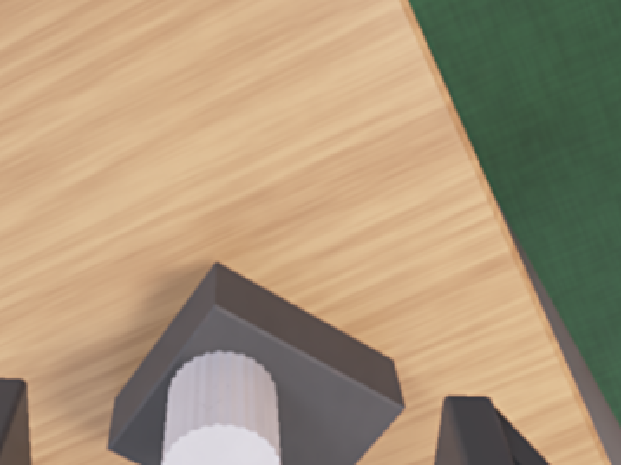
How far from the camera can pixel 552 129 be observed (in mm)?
974

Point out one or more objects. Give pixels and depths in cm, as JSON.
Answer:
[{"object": "box", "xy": [304, 370], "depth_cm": 26.9}, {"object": "cap", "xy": [221, 436], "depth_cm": 24.0}]

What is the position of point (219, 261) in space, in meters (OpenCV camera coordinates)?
(-0.026, 0.008, 0.279)

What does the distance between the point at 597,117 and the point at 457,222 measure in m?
0.741

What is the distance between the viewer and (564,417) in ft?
1.029

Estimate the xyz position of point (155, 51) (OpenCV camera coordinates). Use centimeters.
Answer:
(-4.0, -4.6, 24.8)

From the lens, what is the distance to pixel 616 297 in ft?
3.521

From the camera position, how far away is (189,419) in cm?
24.3

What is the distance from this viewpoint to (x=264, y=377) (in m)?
0.264

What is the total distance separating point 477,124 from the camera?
3.167 ft

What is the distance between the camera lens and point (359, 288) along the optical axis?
28.6 cm

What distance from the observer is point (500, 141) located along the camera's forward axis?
3.202 ft

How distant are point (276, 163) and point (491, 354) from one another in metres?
0.091
